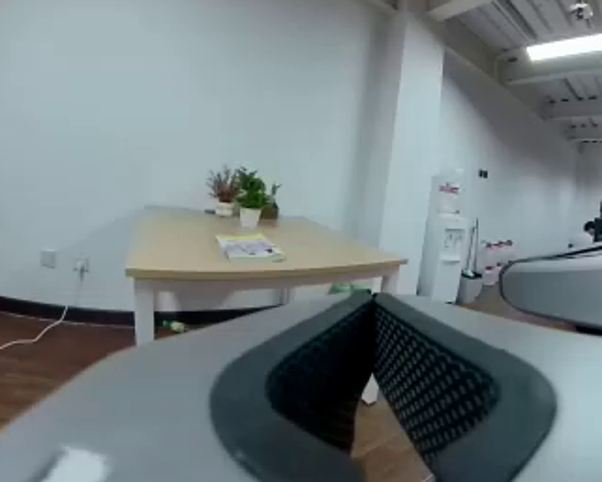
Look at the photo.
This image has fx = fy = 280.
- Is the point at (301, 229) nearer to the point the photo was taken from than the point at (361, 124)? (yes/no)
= Yes.
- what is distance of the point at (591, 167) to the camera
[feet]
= 12.7
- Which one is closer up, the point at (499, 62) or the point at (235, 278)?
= point at (235, 278)
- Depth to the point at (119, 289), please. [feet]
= 5.4
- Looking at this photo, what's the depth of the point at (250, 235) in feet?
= 4.3
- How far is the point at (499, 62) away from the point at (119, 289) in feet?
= 15.2
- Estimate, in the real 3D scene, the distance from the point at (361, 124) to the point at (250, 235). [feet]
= 4.4
